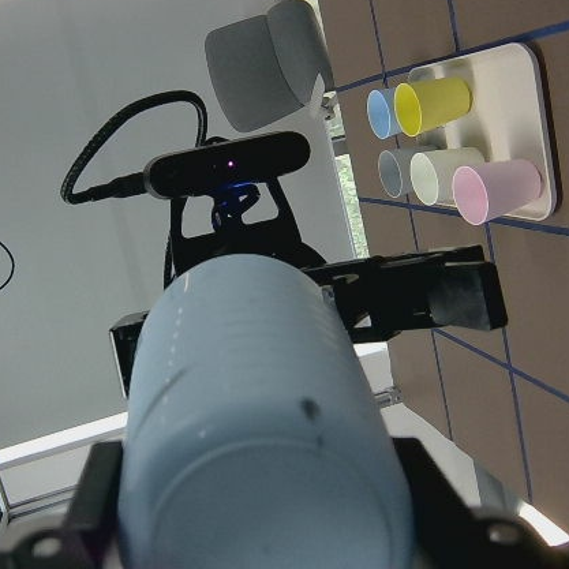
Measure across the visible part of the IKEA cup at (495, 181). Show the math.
True span ≈ 6.5 cm
Endpoints: (493, 163), (501, 214)
Apparent span = √((501 − 493)² + (214 − 163)²) = 52 px
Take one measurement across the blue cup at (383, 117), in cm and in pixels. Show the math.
True span ≈ 7.3 cm
Endpoints: (379, 91), (387, 138)
Apparent span = √((387 − 379)² + (138 − 91)²) = 48 px
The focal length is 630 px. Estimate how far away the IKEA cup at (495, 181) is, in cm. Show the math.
Distance from the camera = focal length × true span ÷ apparent span = 630 × 6.5 ÷ 52 = 78.8 cm
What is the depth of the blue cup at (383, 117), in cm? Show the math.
Distance from the camera = focal length × true span ÷ apparent span = 630 × 7.3 ÷ 48 = 95.8 cm
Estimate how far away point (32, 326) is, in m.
2.530
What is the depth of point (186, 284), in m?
0.179
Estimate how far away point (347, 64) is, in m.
1.262
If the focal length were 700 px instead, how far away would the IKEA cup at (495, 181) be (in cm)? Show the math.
Distance from the camera = focal length × true span ÷ apparent span = 700 × 6.5 ÷ 52 = 87.5 cm
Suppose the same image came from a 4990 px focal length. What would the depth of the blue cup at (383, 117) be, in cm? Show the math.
Distance from the camera = focal length × true span ÷ apparent span = 4990 × 7.3 ÷ 48 = 758.9 cm
